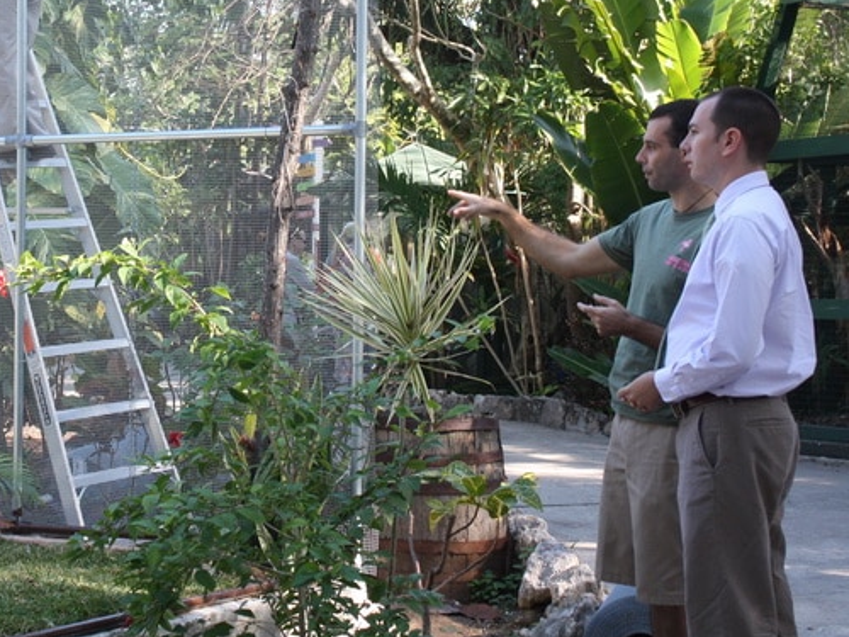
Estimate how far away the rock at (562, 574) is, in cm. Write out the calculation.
Edge pixels: (518, 590), (597, 590)
Actual size ≈ 30.2 cm
Apparent size = 597 - 518 = 79 px
Focal length ≈ 1400 px
Depth = focal length * actual size / apparent size = 1400 * 30.2 / 79 = 535.2 cm
